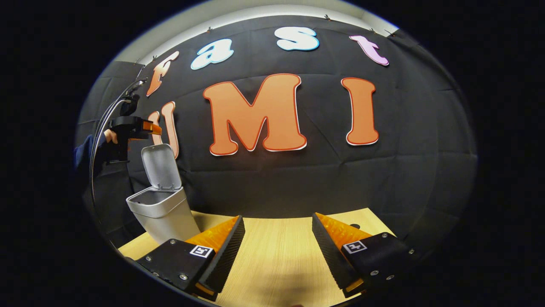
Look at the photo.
Operator: Quick one: the spot at (342,230) nearer the lens than the spot at (329,67)?
Robot: yes
Operator: From the camera, how far is the spot at (299,106)? Answer in a sentence.
Robot: I'd say 42.1 centimeters.
Operator: Tell me if the spot at (209,198) is nearer to the camera than 30 centimeters.
Robot: no
Operator: What's the depth of the spot at (233,57) in this frame? Answer in a sentence.
Robot: It's about 39.4 centimeters away.
Operator: From the camera, how far is the spot at (262,231)? Answer in a sentence.
Robot: The camera is 49.8 centimeters from the spot at (262,231).
Operator: How far do you reckon the spot at (329,67) is from the spot at (262,231)? Tell me briefly.
Robot: roughly 78.8 centimeters
Operator: Estimate how far from the lens the spot at (258,133) is. Answer in a sentence.
Robot: The spot at (258,133) sits about 45.1 centimeters away.
